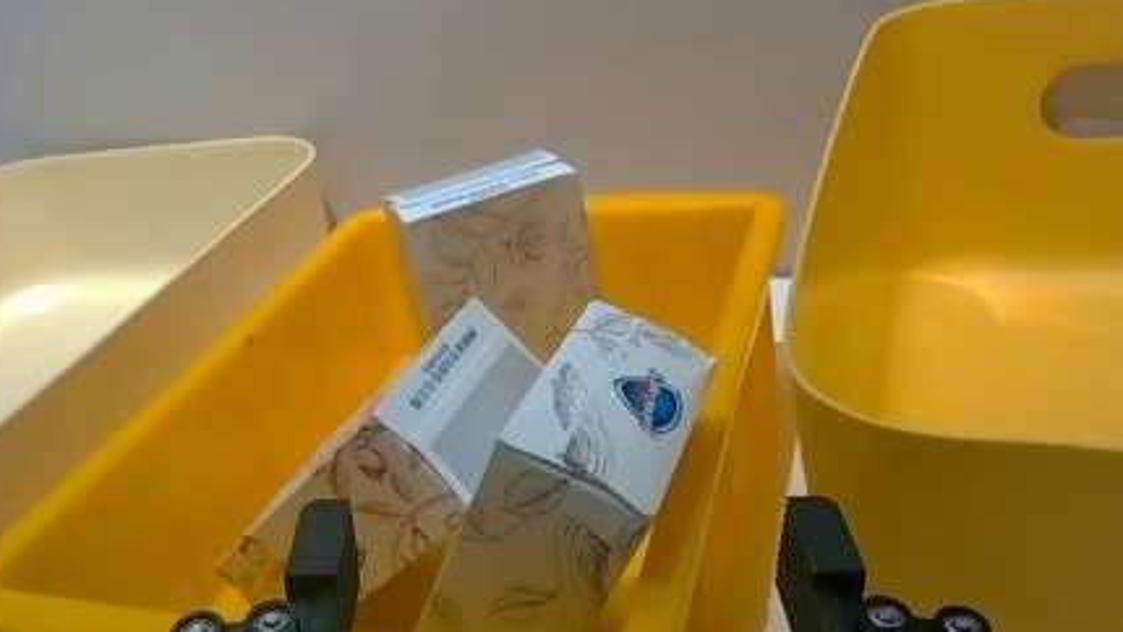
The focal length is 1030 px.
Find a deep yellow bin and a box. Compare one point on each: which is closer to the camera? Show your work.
Deep yellow bin: pixel (1040, 455), depth ≈ 15.3 cm
Box: pixel (588, 450), depth ≈ 20.4 cm
Depths: 15.3 < 20.4
Closer: deep yellow bin
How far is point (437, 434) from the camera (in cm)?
25.1
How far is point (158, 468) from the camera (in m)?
0.311
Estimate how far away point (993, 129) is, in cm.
40.1
